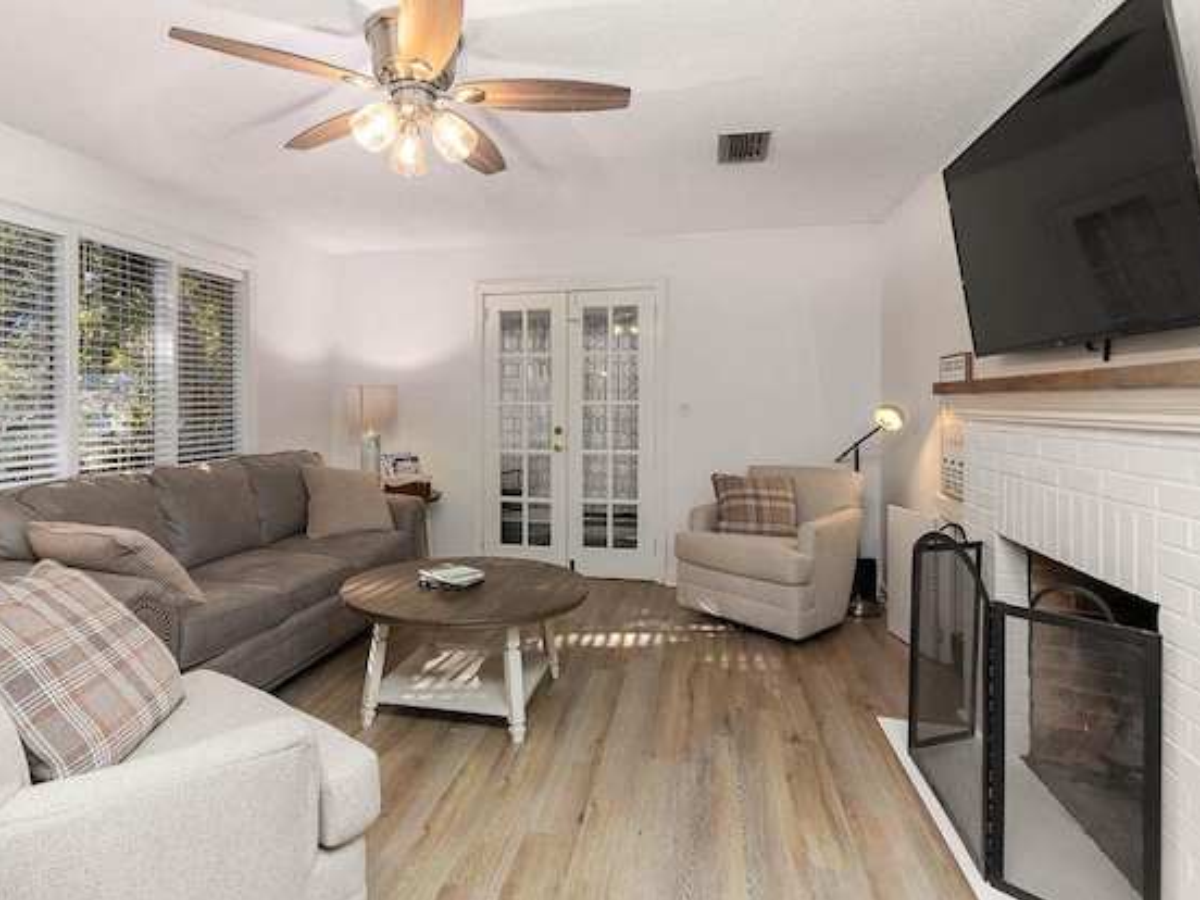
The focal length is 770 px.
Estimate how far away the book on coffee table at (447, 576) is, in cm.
308.0
